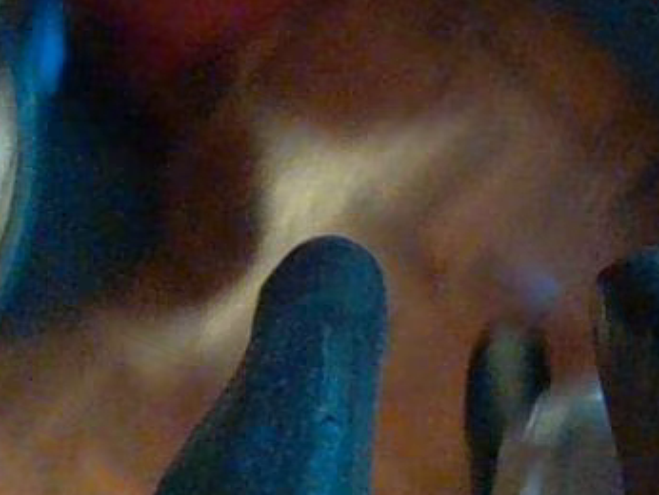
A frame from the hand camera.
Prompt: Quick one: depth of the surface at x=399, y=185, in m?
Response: 0.651 m.

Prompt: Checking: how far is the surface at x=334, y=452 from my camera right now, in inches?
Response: Its depth is about 2.5 in.

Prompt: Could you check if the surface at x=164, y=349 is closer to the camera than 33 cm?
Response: no

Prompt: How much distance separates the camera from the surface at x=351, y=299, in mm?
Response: Roughly 87 mm from the viewpoint.

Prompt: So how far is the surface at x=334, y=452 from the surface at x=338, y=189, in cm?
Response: roughly 60.1 cm

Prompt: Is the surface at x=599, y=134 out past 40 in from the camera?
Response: no

